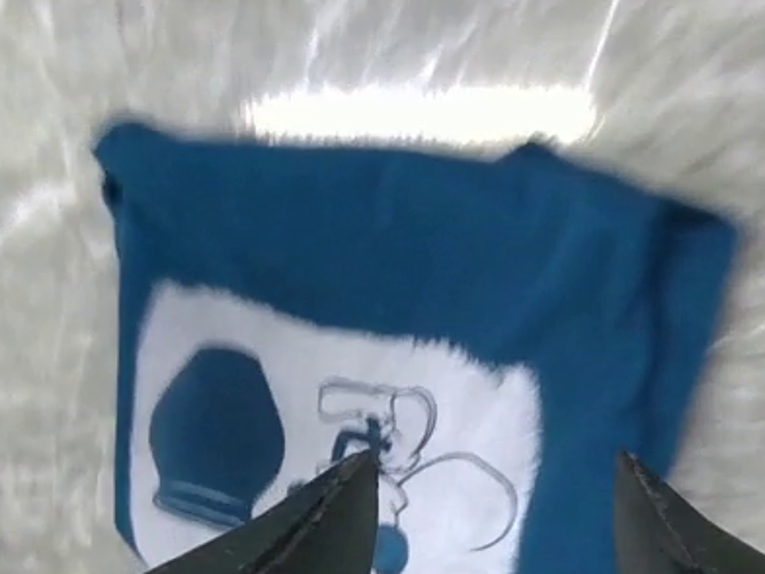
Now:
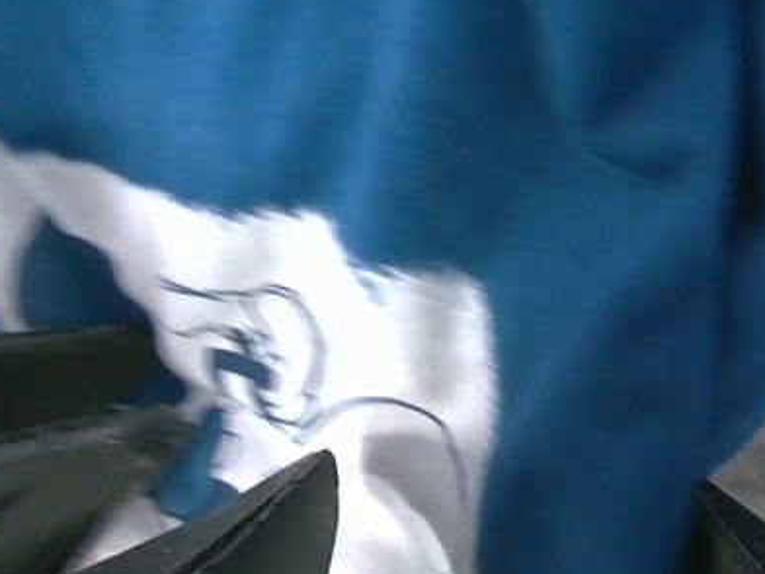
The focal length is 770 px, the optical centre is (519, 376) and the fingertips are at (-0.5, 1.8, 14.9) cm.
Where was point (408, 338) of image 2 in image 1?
[489, 417]
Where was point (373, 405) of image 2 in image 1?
[458, 458]
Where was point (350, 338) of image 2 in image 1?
[451, 417]
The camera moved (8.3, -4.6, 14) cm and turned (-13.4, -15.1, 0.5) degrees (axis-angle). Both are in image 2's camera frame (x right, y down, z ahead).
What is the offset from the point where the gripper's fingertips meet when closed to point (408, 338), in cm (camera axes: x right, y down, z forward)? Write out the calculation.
Match in image 1: (489, 417)
Lens distortion: small
Without the rotation = (489, 417) rotated by (13.4, 15.1, -0.5) degrees = (697, 232)
Disparity in x = 697 - 408 = 289 px
Pixels from centre = 697 - 519 = 178 px
Depth = (focal length * move right - pixels from centre * move ahead) / disparity = (770 * 8.3 - 178 * 14) / 289 = (6391 - 2492) / 289 = 3899 / 289 = 13.5 cm
Right of the camera = (x - centre x) * depth / focal length = (408 - 519) * 13.5 / 770 = -1.9 cm
Down from the camera = (y - centre y) * depth / focal length = (338 - 376) * 13.5 / 770 = -0.7 cm
Offset = (right, down, depth) - fingertips = (-1.9, -0.7, 13.5) - (-0.5, 1.8, 14.9) = (-1.4, -2.5, -1.4) cm
If I closed now, would that point be between the fingertips? no
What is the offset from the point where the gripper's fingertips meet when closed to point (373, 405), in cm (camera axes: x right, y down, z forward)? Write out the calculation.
Match in image 1: (458, 458)
Lens distortion: small
Without the rotation = (458, 458) rotated by (13.4, 15.1, -0.5) degrees = (664, 276)
Disparity in x = 664 - 373 = 291 px
Pixels from centre = 664 - 519 = 145 px
Depth = (focal length * move right - pixels from centre * move ahead) / disparity = (770 * 8.3 - 145 * 14) / 291 = (6391 - 2030) / 291 = 4361 / 291 = 15.0 cm
Right of the camera = (x - centre x) * depth / focal length = (373 - 519) * 15.0 / 770 = -2.8 cm
Down from the camera = (y - centre y) * depth / focal length = (405 - 376) * 15.0 / 770 = 0.6 cm
Offset = (right, down, depth) - fingertips = (-2.8, 0.6, 15.0) - (-0.5, 1.8, 14.9) = (-2.3, -1.2, 0.1) cm
If I closed now, would that point be between the fingertips? maybe
